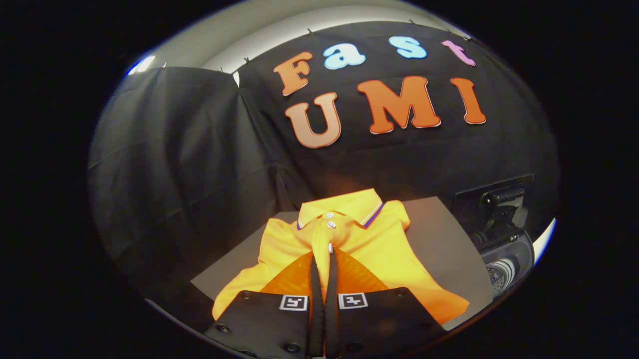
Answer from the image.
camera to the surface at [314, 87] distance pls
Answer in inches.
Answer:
It's about 29.4in away.
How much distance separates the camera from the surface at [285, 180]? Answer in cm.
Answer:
I'd estimate 98.2cm.
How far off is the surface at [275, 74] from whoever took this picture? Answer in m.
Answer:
The surface at [275, 74] sits about 0.780m away.
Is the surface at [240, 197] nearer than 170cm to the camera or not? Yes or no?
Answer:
yes
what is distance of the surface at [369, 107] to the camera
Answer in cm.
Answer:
70.1cm, roughly.
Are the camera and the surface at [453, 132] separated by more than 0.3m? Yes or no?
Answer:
yes
